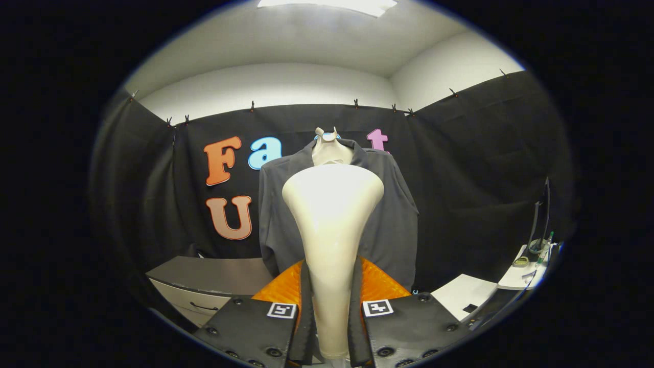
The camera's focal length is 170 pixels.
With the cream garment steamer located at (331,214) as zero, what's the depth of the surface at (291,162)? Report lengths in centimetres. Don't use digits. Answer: Thirty-one centimetres
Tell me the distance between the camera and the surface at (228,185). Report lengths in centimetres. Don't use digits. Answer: Ninety-seven centimetres
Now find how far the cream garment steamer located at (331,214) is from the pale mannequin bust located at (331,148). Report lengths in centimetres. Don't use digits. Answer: Thirty-eight centimetres
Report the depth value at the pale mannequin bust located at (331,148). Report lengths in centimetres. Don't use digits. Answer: Forty-eight centimetres
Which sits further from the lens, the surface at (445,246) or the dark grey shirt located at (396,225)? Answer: The surface at (445,246)
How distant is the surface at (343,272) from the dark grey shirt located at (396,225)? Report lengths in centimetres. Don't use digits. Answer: Forty centimetres
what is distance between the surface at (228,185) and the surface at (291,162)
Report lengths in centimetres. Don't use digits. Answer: Seventy-eight centimetres
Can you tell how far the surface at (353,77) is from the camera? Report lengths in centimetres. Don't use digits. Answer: One hundred sixty-three centimetres
